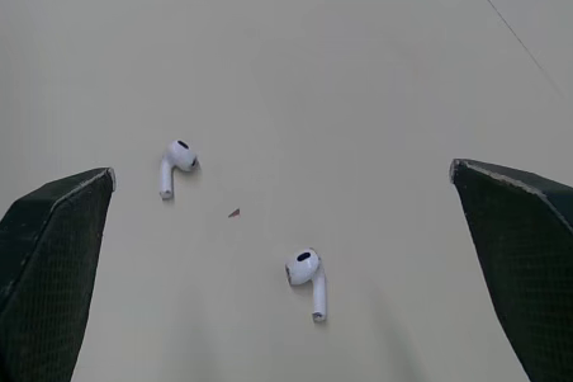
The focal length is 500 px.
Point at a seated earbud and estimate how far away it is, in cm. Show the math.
Position in the image: (180, 158)
Opposite edges: (159, 184), (189, 148)
Apparent size = sqrt((189 - 159)^2 + (184 - 148)^2) = 47 px
Actual size: about 2.2 cm
Distance = focal length * actual size / apparent size = 500 * 2.2 / 47 = 23.4 cm
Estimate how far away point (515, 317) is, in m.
0.081
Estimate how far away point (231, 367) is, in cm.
19.7
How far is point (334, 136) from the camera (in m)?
0.266
